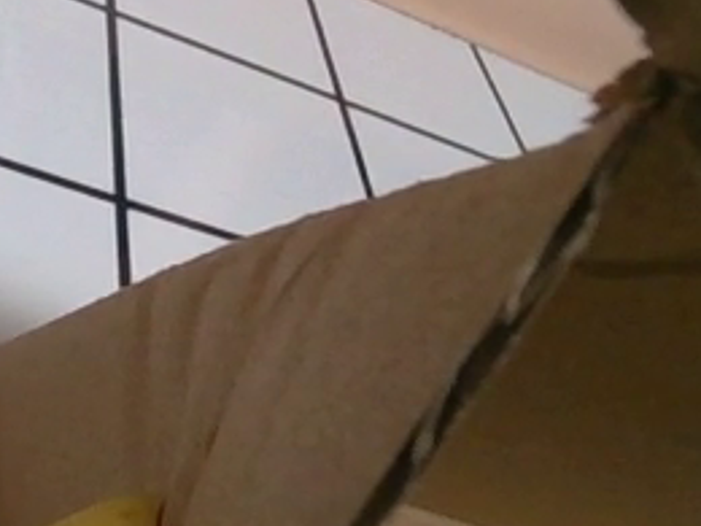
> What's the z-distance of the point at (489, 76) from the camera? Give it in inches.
about 20.5 inches
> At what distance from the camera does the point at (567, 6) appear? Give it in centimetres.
about 58.3 centimetres
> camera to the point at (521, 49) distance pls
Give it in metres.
about 0.586 metres
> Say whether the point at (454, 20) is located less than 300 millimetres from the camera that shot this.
no
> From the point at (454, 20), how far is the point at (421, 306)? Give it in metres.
about 0.518 metres
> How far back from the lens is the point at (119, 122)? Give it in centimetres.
about 33.1 centimetres
